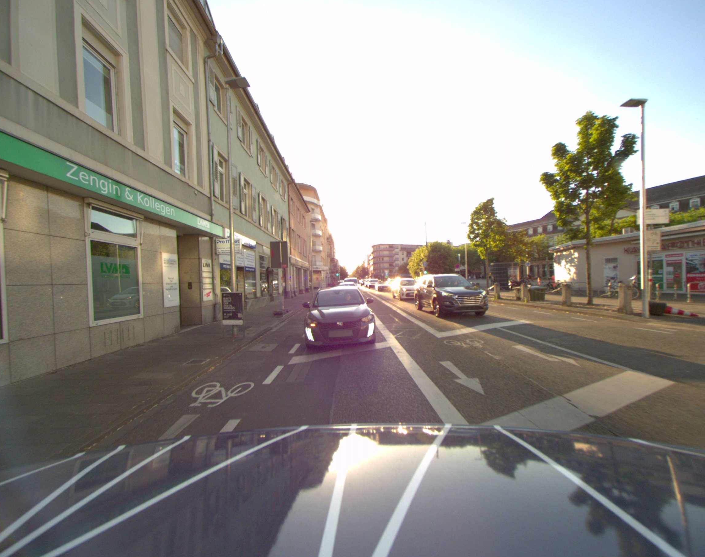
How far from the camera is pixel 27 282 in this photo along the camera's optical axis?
15.1 feet

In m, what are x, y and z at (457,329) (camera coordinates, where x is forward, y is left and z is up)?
(8.53, -3.24, -1.58)

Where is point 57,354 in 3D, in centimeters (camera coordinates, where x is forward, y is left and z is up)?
(500, 529, -136)

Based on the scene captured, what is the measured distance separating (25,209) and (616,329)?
13740mm

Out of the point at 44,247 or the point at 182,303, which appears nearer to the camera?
the point at 44,247

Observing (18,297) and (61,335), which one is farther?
(61,335)

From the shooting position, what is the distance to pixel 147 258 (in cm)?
734

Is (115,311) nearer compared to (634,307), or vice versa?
(115,311)

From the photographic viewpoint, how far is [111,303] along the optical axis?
6.59 m

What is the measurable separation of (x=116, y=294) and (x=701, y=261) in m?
26.6

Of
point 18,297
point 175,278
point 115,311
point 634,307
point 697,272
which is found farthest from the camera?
point 697,272

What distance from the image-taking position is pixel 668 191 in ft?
260

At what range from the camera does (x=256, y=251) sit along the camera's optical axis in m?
16.4

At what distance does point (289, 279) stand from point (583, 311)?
20.6 m

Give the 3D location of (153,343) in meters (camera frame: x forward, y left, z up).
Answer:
(7.43, 5.32, -1.74)

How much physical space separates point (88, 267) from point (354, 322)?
5672mm

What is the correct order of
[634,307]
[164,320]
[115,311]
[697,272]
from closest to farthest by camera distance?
[115,311], [164,320], [634,307], [697,272]

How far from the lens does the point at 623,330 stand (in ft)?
25.5

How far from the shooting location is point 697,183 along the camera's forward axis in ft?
247

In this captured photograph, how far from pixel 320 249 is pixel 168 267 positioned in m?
47.1

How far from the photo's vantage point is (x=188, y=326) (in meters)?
9.84

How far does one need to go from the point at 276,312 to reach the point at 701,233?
23.5 meters

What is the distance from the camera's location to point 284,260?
12986 millimetres
